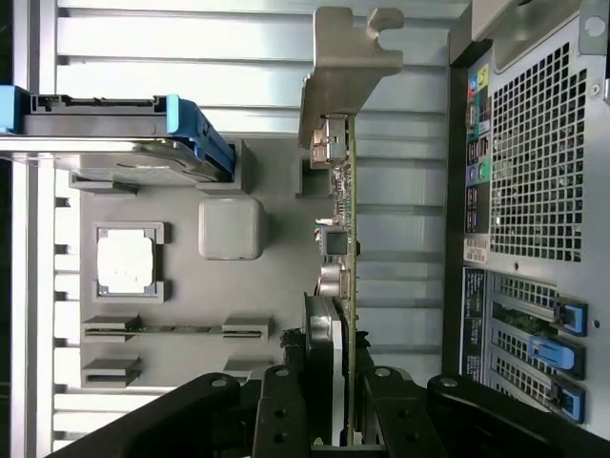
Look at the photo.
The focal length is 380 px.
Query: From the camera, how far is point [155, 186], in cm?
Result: ~31.0 cm
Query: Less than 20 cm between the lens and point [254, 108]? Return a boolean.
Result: false
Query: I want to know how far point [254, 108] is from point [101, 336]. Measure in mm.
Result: ~221 mm
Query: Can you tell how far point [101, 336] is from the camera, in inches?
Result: ~11.4 in
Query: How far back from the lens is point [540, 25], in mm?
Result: ~229 mm
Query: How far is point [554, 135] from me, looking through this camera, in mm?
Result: ~199 mm
